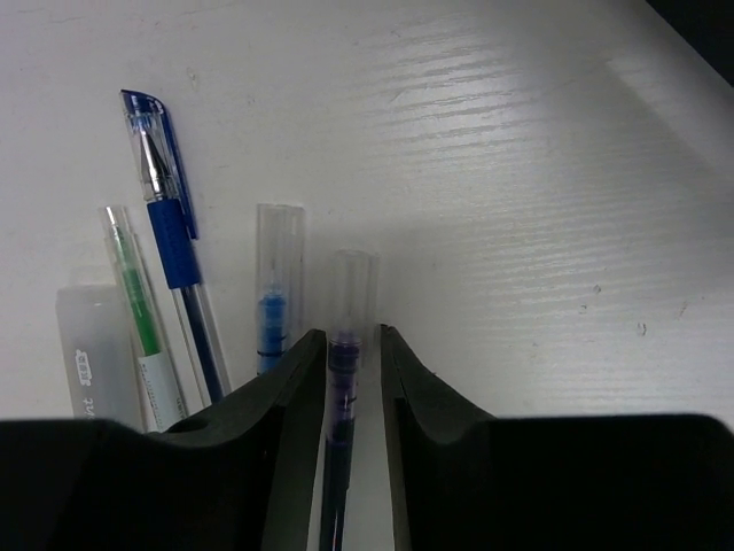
1. From where this photo was taken, how far away is the purple pen located at column 353, row 288 in mm? Use a full sentence.
The purple pen located at column 353, row 288 has a depth from the camera of 153 mm.
2. Tell me the distance from the viewpoint to pixel column 142, row 269. I need it in mm. Use a full sentence.
The estimated depth of pixel column 142, row 269 from the camera is 163 mm.
3. From where the camera stands, is pixel column 166, row 187 or pixel column 14, row 347 closer? Use a full sentence.
Between pixel column 166, row 187 and pixel column 14, row 347, the one more in the foreground is pixel column 166, row 187.
4. Depth estimate for pixel column 403, row 59, please. I need it in mm. Use a full sentence.
The distance between the lens and pixel column 403, row 59 is 139 mm.
5. Estimate the distance between the camera and pixel column 655, row 270. I need it in mm. Tell me briefly.
The depth of pixel column 655, row 270 is 138 mm.
6. depth from camera for pixel column 148, row 33
I need it in mm. Use a full sentence.
The distance from the camera to pixel column 148, row 33 is 149 mm.
